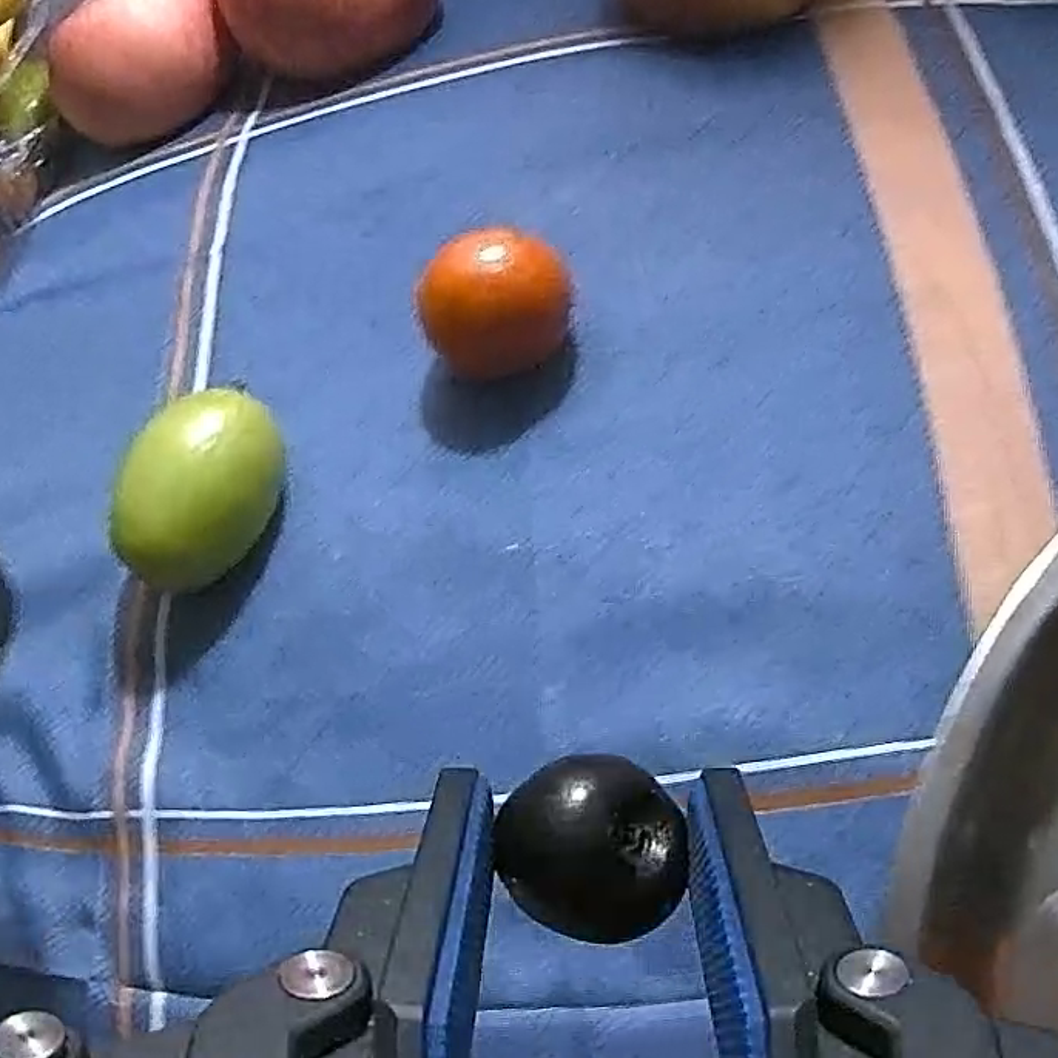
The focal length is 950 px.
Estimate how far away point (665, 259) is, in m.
0.230
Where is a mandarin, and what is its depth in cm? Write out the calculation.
Position in the image: (492, 301)
Opposite edges: (417, 319), (572, 287)
Span in the image = √((572 - 417)² + (319 - 287)²) = 158 px
Physical span ≈ 3.6 cm
Depth = focal length × physical span / span in the image = 950 × 3.6 / 158 = 21.6 cm
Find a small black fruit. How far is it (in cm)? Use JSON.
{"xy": [593, 845], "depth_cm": 10.7}
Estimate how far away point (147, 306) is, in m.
0.267
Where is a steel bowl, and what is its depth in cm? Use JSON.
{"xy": [1017, 606], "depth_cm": 15.1}
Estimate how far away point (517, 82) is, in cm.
26.7
